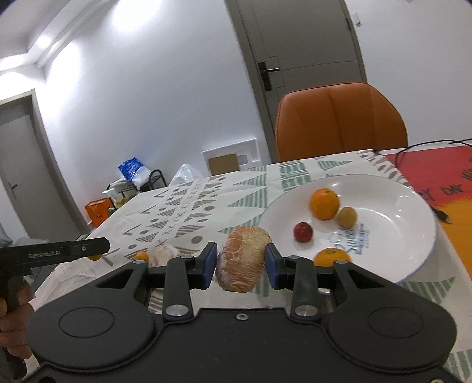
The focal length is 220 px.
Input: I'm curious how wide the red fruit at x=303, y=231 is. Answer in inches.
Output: 0.9 inches
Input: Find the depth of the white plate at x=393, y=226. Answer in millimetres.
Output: 217 millimetres
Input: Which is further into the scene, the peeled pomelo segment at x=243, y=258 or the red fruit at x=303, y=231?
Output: the red fruit
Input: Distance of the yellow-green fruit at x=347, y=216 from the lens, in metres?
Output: 0.244 metres
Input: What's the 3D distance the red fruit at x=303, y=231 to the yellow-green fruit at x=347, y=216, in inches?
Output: 2.3 inches
